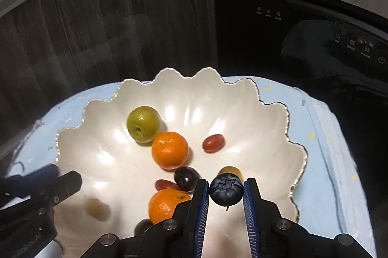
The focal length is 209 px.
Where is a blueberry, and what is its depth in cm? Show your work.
Location: (227, 189)
Endpoints: (212, 180), (241, 200)
Apparent size = √((241 - 212)² + (200 - 180)²) = 35 px
Real size ≈ 1.9 cm
Depth = focal length · real size / apparent size = 209 · 1.9 / 35 = 11.3 cm
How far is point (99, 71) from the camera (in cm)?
46.7
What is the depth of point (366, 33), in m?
0.238
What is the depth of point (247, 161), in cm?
23.5
